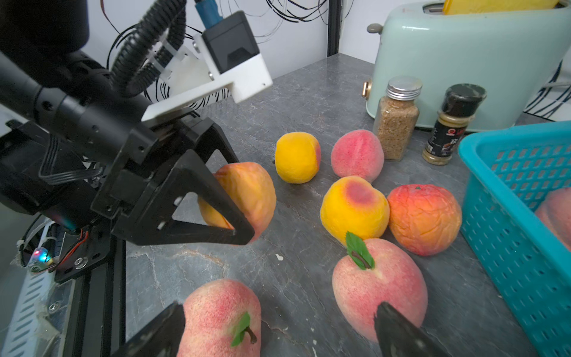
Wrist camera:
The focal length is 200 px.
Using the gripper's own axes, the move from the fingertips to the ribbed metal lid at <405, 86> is 6.5 inches right, 2.8 inches up and 9.0 inches forward.
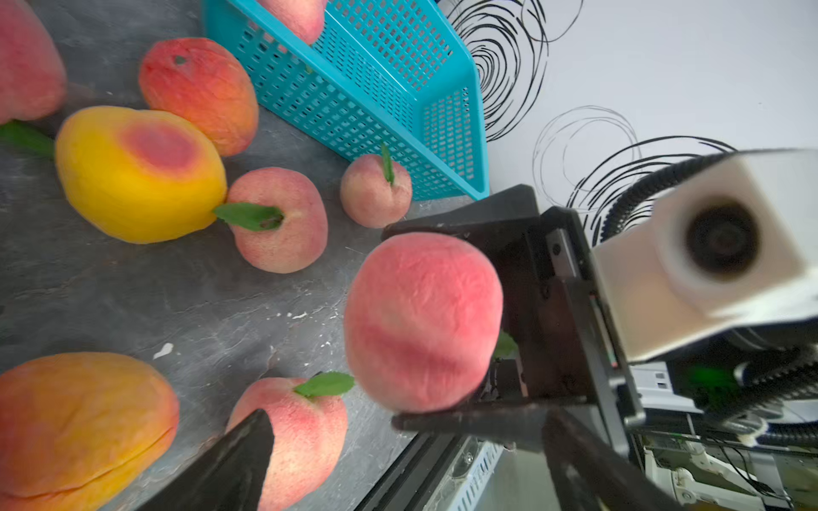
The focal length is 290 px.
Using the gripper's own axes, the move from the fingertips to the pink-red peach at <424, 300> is 0.3 inches right, 1.1 inches up and 1.0 inches forward.
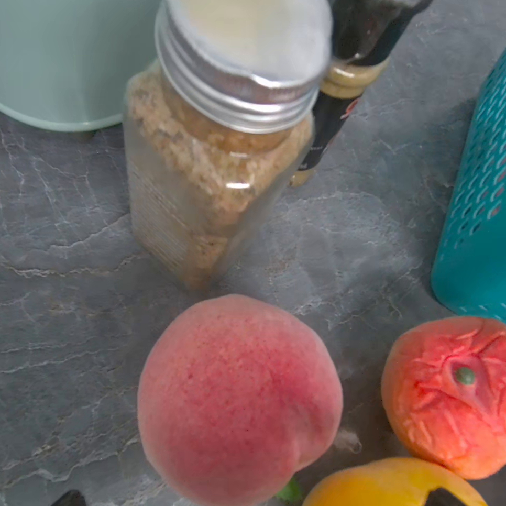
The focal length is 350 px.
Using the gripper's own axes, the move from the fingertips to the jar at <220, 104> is 0.3 inches left, 3.6 inches up and 1.2 inches forward.
